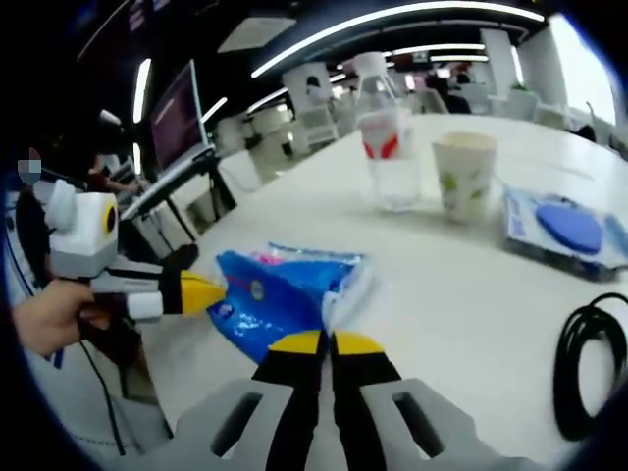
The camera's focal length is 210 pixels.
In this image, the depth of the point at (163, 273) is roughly 15.0 cm.
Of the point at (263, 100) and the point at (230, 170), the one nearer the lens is the point at (230, 170).
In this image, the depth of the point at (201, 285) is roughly 15.6 cm.
